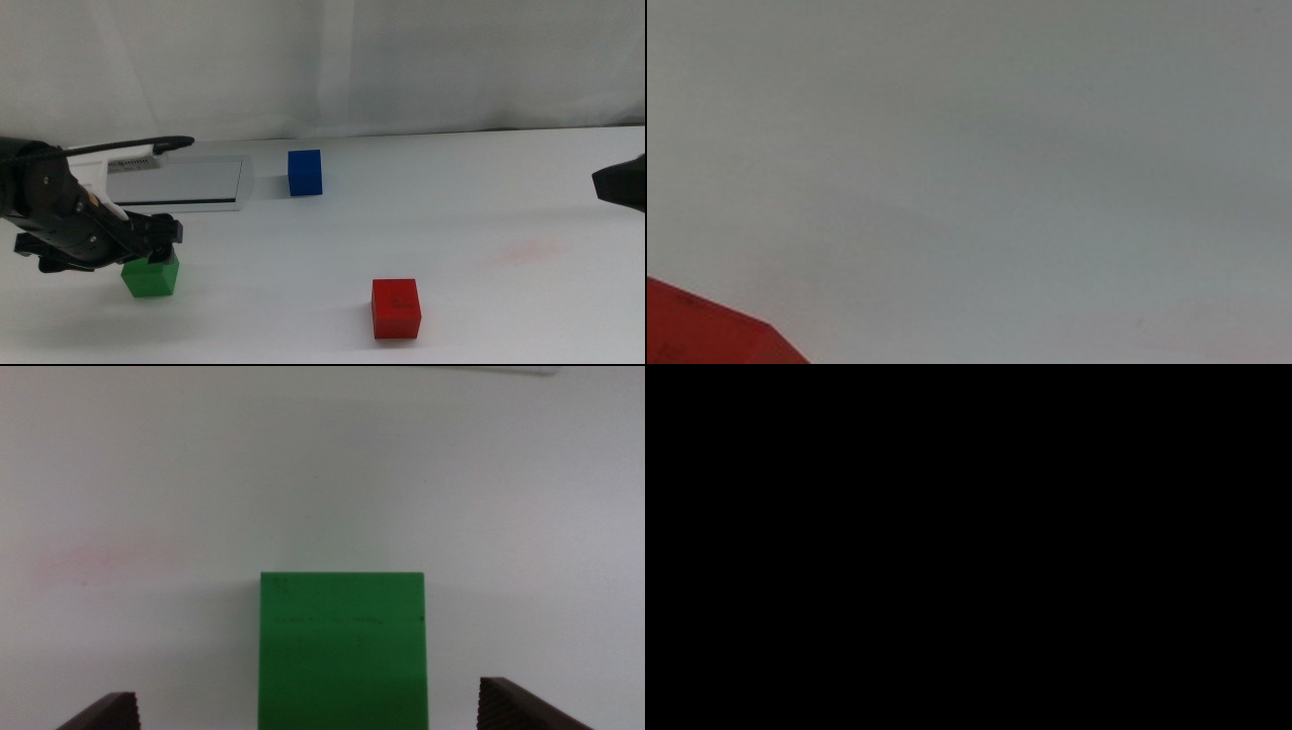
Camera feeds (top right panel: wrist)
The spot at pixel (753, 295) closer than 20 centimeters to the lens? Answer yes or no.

No.

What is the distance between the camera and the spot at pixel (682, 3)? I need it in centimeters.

50.3 centimeters.

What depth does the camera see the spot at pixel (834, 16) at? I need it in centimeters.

48.9 centimeters.

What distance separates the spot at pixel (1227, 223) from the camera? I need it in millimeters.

412 millimeters.

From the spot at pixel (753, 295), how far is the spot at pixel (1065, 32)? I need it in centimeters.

18.0 centimeters.

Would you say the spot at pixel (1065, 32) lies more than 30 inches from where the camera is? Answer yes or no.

No.

